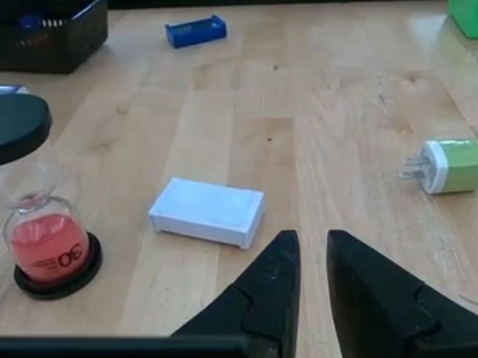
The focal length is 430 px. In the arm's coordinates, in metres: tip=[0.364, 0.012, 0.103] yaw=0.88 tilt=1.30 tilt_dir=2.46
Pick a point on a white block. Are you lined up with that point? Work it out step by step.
White block: at (202, 210)
Going straight down, the gripper lands: below the image
Error right in the image ~ -0.053 m
Error up in the image ~ 0.112 m
Image right, in the arm's axes = (cos(yaw), sin(yaw)) = (cos(0.88), sin(0.88)) = (0.637, 0.771)
Image up, in the arm's axes = (-sin(yaw), cos(yaw)) = (-0.771, 0.637)
Move = error right * image right + error up * image up = -0.053 * (0.637, 0.771) + 0.112 * (-0.771, 0.637) = (-0.120, 0.030) m
Goal = tip + move = (0.364, 0.012) + (-0.120, 0.030) = (0.244, 0.042) m
Length of the move = sqrt((-0.120)**2 + 0.030**2) = 0.124 m
Lined up (within 0.02 m)? 0.124 >= 0.02, so no
